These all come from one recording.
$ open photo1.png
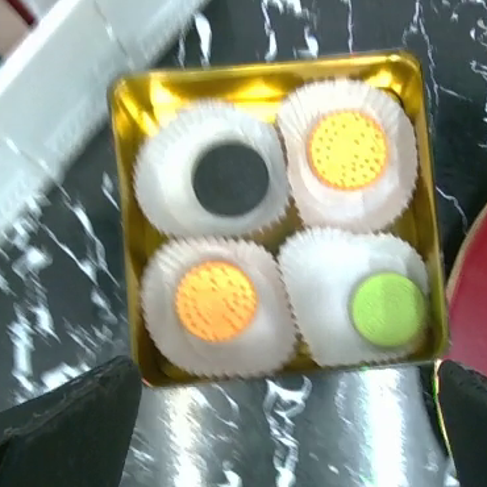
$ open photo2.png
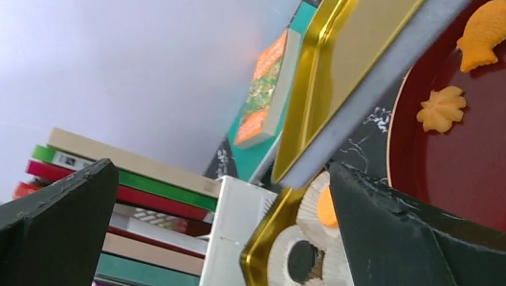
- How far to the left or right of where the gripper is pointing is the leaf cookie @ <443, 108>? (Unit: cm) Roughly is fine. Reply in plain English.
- That's 19 cm to the right.
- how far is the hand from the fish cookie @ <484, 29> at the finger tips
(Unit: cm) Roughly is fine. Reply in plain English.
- Looks like 29 cm.
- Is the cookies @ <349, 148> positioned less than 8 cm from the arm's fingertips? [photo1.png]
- Nope.
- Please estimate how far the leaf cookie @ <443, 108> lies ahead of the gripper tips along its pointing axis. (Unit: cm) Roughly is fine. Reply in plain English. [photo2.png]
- 14 cm more.
